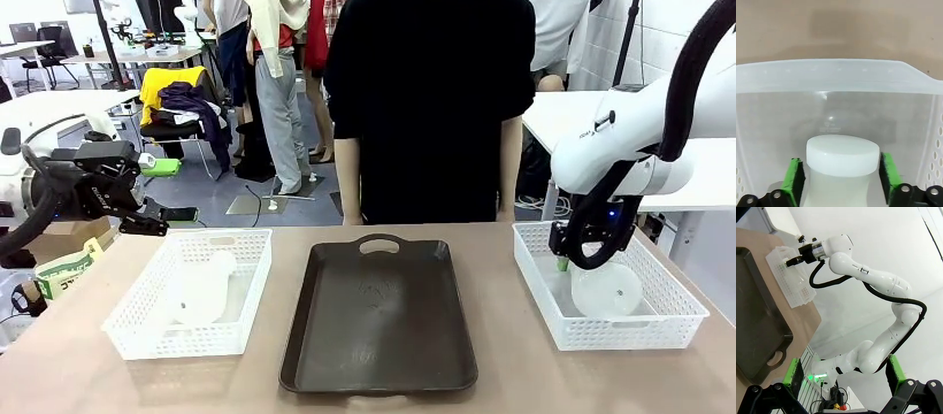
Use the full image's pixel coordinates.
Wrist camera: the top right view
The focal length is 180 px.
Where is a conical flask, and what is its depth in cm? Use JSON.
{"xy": [839, 154], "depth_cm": 11.3}
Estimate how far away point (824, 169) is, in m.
0.116
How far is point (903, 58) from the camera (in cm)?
13.2
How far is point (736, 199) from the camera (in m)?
0.155
